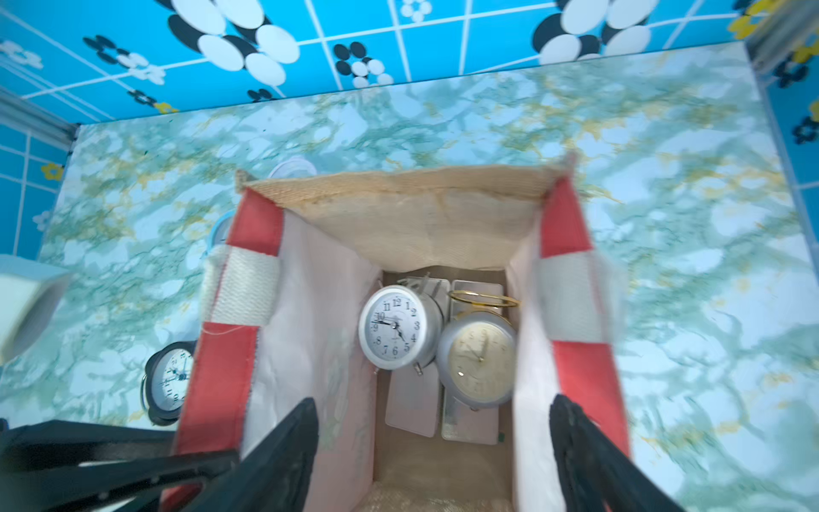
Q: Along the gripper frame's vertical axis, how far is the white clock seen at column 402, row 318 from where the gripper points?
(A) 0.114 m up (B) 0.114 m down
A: B
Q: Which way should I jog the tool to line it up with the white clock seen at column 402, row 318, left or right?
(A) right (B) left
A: B
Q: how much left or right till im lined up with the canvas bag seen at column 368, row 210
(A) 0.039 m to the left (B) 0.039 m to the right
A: A
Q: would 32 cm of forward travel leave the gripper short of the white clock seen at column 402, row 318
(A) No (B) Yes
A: A
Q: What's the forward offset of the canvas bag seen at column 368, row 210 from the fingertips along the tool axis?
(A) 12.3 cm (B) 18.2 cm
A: A
